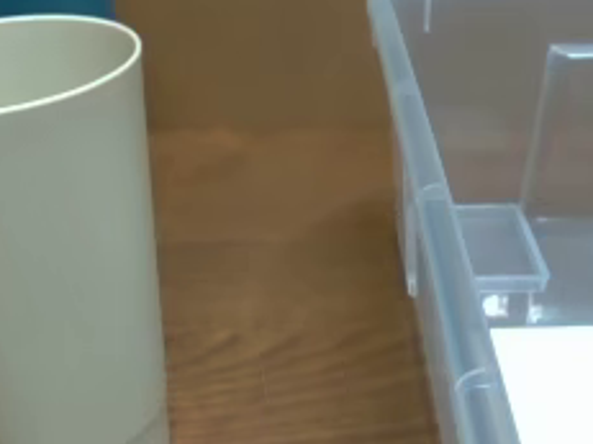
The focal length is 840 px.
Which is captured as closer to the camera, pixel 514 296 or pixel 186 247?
pixel 514 296

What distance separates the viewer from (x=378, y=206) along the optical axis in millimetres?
504

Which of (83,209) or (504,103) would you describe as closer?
(83,209)

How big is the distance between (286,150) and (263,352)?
0.729ft

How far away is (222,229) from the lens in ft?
1.61

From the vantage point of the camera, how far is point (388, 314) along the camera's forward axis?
1.344 feet

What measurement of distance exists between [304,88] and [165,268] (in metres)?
0.21

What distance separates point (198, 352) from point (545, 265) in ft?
0.61

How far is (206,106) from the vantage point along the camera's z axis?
614 mm

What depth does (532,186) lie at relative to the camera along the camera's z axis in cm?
46.9

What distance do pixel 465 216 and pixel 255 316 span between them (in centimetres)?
14.2

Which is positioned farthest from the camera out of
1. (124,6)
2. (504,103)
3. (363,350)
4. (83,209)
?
(124,6)

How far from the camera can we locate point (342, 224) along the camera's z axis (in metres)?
0.49

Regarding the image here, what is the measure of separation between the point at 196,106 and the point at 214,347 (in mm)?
266

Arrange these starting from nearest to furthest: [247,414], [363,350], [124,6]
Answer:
1. [247,414]
2. [363,350]
3. [124,6]

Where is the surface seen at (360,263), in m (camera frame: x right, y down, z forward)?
(0.034, 0.023, 0.453)

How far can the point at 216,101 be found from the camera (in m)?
0.61

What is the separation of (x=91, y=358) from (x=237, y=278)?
182 millimetres

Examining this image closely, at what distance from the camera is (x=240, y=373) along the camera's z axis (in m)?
0.38

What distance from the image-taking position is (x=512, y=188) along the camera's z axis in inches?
18.63

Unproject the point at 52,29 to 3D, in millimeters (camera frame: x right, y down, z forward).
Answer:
(-83, -65, 284)

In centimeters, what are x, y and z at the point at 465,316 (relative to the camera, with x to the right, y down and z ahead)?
(4.0, 2.3, 19.7)
